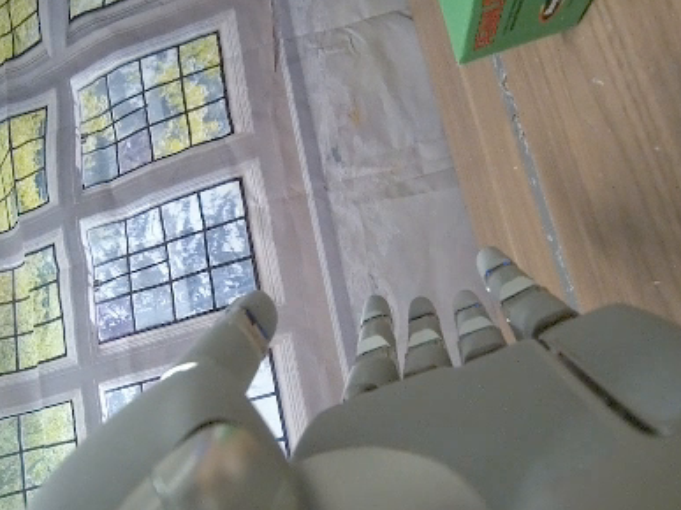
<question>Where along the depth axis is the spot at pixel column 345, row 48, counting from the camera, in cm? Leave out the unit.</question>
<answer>59.0</answer>
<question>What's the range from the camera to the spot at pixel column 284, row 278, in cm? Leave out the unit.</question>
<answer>55.8</answer>
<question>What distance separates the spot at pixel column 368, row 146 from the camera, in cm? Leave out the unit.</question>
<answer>56.0</answer>
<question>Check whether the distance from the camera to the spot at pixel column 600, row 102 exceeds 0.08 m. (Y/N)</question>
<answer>Y</answer>
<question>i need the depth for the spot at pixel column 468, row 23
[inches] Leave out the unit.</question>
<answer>6.0</answer>
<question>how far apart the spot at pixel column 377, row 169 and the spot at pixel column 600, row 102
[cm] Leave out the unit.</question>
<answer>39.3</answer>
